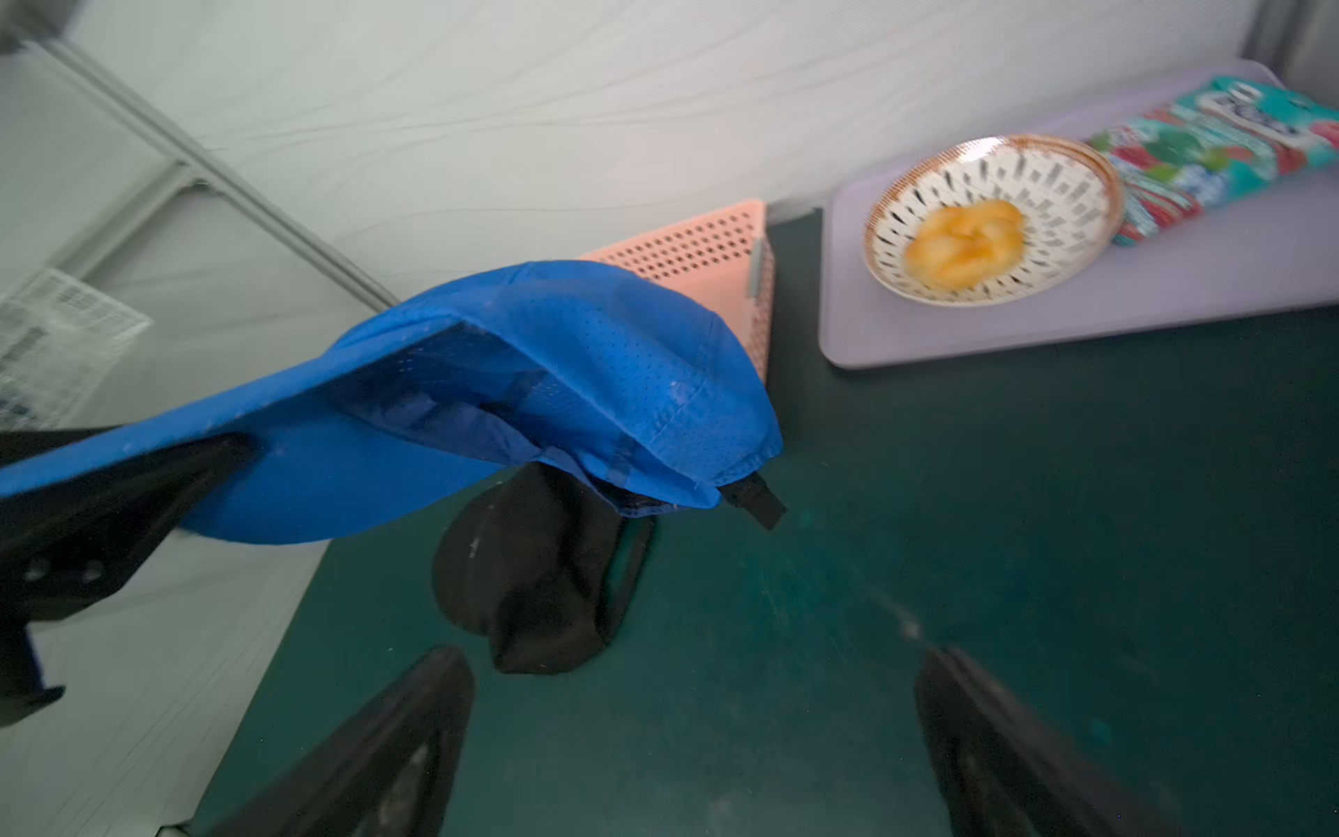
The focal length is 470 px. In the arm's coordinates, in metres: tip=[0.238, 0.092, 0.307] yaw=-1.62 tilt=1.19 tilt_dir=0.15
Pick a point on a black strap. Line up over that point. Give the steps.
Black strap: at (630, 588)
Spot straight below the gripper: (888, 774)
Offset right in the image ≈ -0.199 m
Offset up in the image ≈ 0.135 m
Image right, in the arm's axes = (cos(yaw), sin(yaw)) = (cos(-1.62), sin(-1.62)) = (-0.049, -0.999)
Image up, in the arm's axes = (-sin(yaw), cos(yaw)) = (0.999, -0.049)
Move = offset right * image right + offset up * image up = -0.199 * (-0.049, -0.999) + 0.135 * (0.999, -0.049) = (0.145, 0.192) m
Goal = tip + move = (0.238, 0.092) + (0.145, 0.192) = (0.383, 0.284) m
Length of the move = sqrt(0.145^2 + 0.192^2) = 0.241 m
Already lined up (within 0.02 m)? 0.241 >= 0.02, so no
